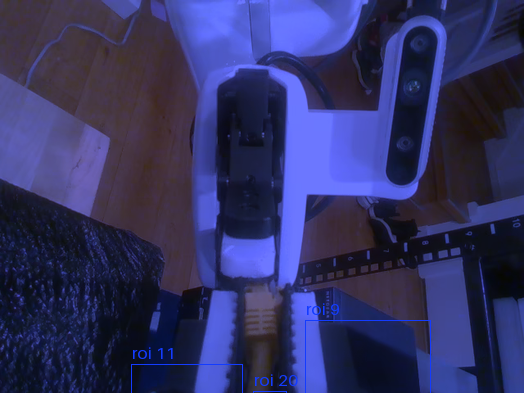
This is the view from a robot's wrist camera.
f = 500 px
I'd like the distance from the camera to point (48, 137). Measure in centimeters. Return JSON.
{"estimate_cm": 67}

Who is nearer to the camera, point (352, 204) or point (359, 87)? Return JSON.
{"estimate": "point (352, 204)"}

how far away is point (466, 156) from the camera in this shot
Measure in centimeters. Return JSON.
{"estimate_cm": 360}

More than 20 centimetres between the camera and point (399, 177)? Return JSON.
{"estimate": true}

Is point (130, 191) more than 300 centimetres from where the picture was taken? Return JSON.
{"estimate": false}

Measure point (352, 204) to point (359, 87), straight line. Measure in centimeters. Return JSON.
{"estimate_cm": 103}

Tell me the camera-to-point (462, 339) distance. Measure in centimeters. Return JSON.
{"estimate_cm": 299}

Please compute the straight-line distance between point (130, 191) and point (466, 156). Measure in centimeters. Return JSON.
{"estimate_cm": 268}

